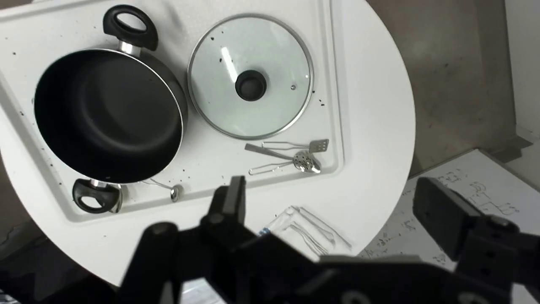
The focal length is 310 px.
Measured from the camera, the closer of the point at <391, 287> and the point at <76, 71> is the point at <391, 287>.
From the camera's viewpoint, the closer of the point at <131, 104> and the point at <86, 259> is the point at <131, 104>.
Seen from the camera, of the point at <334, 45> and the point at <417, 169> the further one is the point at <417, 169>.
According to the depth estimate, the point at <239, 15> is 55.8 centimeters from the camera.
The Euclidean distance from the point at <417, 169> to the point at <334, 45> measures 115.0 centimeters.
